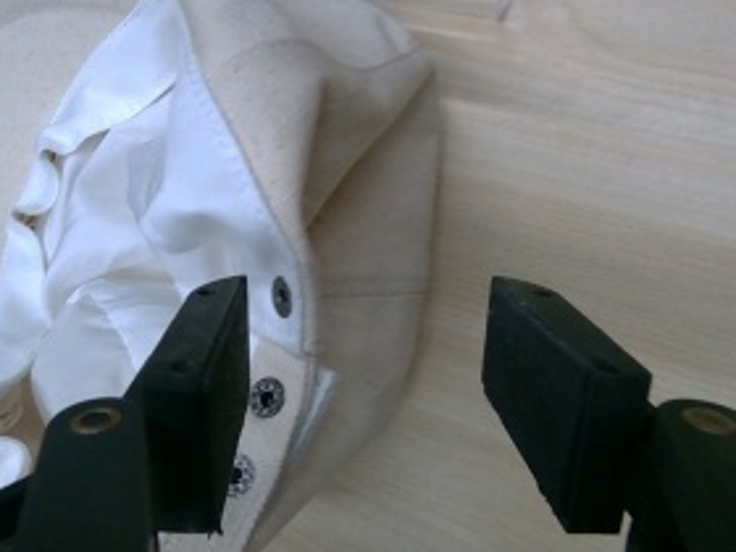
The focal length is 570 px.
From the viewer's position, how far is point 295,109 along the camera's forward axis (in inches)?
5.55

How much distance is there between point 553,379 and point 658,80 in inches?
5.93

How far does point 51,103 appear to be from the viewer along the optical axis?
26.4 cm

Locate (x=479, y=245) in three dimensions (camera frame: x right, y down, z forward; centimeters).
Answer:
(3.8, -1.0, 20.2)

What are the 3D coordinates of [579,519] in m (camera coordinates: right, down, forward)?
(0.027, 0.032, 0.076)

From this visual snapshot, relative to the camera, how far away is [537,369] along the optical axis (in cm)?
8.5

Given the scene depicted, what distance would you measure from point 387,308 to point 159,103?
0.128 metres

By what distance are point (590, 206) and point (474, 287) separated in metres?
0.045

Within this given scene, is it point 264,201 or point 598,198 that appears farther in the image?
point 598,198

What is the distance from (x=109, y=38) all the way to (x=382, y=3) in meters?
0.116

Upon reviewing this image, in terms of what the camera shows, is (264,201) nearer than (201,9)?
Yes

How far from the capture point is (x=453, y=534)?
19.5 centimetres

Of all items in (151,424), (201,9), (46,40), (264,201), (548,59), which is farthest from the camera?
(46,40)

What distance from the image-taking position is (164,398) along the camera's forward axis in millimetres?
69

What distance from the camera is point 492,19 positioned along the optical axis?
0.208 meters

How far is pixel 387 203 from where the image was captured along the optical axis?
0.612ft

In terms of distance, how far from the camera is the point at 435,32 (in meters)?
0.214

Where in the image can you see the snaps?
(266, 395)
